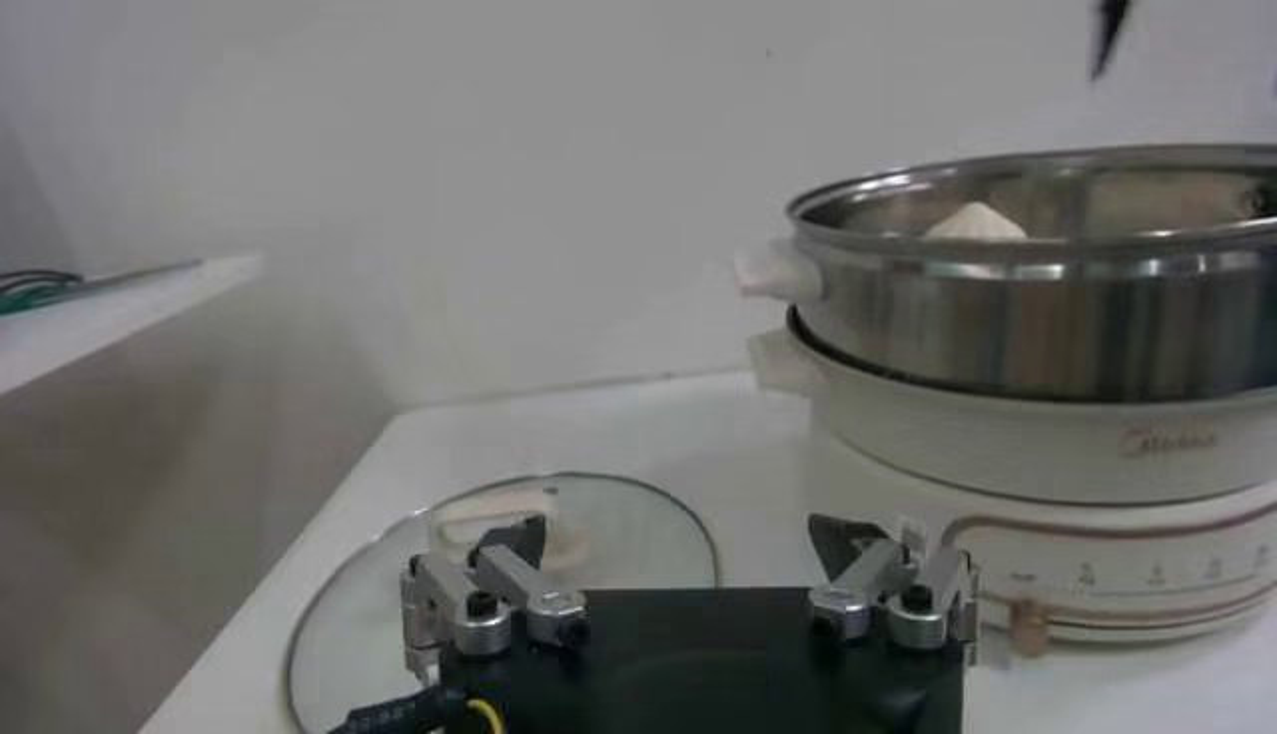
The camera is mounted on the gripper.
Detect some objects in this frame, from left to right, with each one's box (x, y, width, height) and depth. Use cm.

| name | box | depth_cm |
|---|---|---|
| glass pot lid | [285, 473, 435, 261] | 41.3 |
| white electric cooker | [736, 146, 541, 506] | 28.2 |
| stainless steel steamer pot | [740, 146, 537, 257] | 25.8 |

